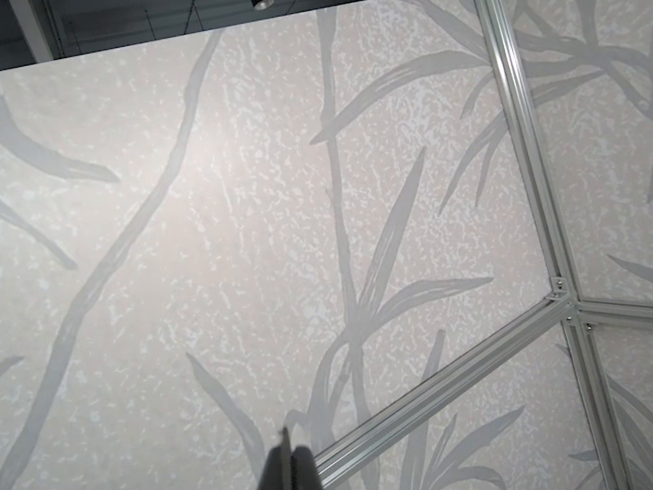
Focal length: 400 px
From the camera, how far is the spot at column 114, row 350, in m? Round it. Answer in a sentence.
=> The camera is 0.45 m from the spot at column 114, row 350.
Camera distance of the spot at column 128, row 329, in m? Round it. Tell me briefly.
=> 0.46 m.
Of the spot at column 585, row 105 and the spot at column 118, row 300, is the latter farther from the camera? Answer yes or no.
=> No
